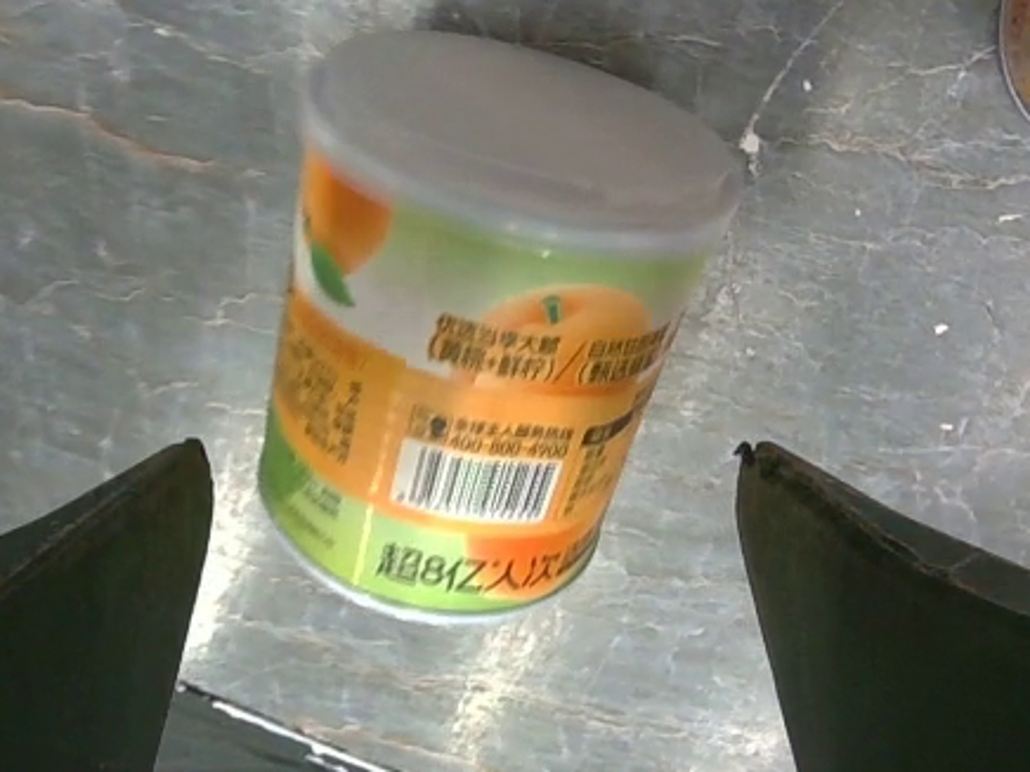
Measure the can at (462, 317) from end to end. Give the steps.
Real span ≈ 10.5 cm
Opposite edges: (367, 604), (550, 57)
Span in the image = √((550 − 367)² + (604 − 57)²) = 577 px
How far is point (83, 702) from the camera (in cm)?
10.3
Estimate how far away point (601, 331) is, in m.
0.138
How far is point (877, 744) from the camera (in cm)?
9.9
